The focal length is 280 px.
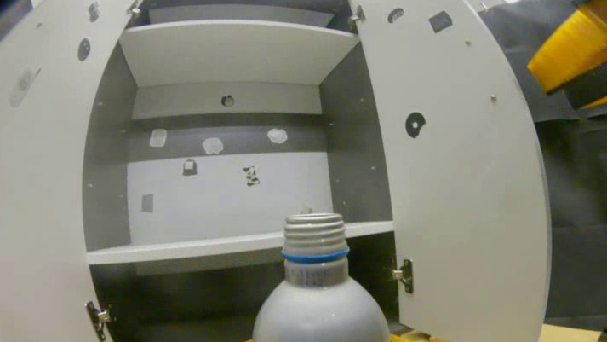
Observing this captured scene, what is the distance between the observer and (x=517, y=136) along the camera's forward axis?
21.2cm

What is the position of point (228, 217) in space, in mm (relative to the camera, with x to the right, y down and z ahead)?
(-171, 115, 590)

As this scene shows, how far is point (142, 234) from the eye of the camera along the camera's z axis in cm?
51.6

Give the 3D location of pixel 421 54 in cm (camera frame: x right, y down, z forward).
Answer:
(16.2, -20.0, 33.6)

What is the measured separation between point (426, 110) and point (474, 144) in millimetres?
98

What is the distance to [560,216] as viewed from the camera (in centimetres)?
65.4

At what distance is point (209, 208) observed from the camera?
58.1cm

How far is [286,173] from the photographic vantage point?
0.658 metres

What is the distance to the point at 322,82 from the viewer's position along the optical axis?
0.722 metres

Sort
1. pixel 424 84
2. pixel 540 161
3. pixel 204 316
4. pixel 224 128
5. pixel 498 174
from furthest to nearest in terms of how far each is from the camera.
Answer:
1. pixel 224 128
2. pixel 204 316
3. pixel 424 84
4. pixel 498 174
5. pixel 540 161

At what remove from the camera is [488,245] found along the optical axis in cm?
24.0

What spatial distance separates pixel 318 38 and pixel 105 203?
21.32 inches

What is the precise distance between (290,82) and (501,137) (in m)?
0.596

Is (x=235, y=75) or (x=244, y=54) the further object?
(x=235, y=75)

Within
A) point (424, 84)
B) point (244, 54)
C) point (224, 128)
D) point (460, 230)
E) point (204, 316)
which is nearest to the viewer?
point (460, 230)

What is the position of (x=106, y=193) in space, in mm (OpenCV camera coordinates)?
(-349, 24, 391)

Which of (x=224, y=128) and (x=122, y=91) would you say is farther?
(x=224, y=128)

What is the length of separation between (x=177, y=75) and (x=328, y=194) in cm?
51.6

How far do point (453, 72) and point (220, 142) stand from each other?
0.507 meters

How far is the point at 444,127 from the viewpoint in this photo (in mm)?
308

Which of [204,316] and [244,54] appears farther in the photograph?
[244,54]

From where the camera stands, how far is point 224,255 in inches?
21.24

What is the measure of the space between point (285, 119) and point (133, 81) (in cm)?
40.9
